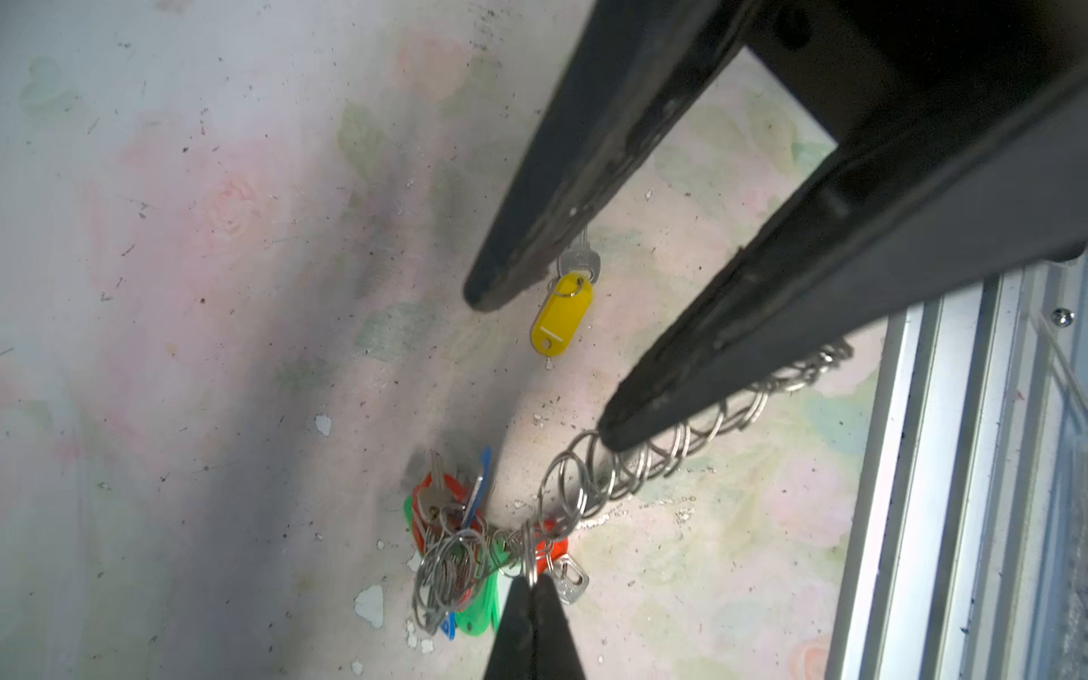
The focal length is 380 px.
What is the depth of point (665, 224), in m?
0.230
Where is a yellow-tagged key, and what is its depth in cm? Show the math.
Position in the image: (572, 291)
Edges: (541, 353), (582, 273)
Span in the image = sqrt((582 - 541)^2 + (353 - 273)^2) = 90 px
Real span: about 5.0 cm
Depth = focal length * real span / span in the image = 380 * 5.0 / 90 = 21.1 cm
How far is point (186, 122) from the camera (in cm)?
24.8
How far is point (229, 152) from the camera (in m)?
0.245
